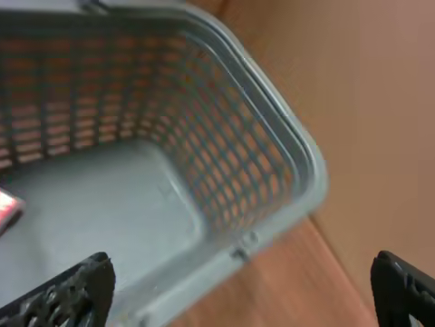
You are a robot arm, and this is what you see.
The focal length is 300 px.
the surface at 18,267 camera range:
382 millimeters
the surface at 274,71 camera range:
646 millimeters
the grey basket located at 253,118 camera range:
340 millimeters
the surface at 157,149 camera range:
536 millimeters
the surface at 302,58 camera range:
580 millimeters
